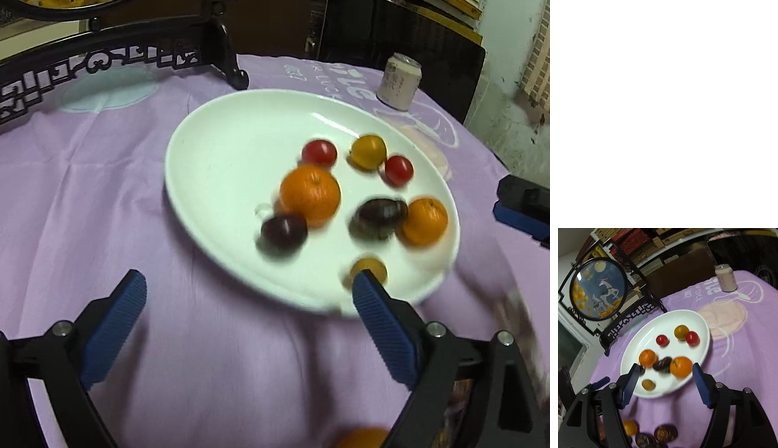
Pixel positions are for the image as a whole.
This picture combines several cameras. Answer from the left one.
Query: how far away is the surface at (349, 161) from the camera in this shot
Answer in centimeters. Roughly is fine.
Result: about 27 cm
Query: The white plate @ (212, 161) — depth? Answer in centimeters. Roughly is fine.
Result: about 23 cm
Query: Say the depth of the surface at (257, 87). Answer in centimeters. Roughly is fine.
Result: about 37 cm
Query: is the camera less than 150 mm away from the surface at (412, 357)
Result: yes
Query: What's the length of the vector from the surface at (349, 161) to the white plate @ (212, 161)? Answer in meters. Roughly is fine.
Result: about 0.14 m
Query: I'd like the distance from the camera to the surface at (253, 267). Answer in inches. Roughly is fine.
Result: about 7 in
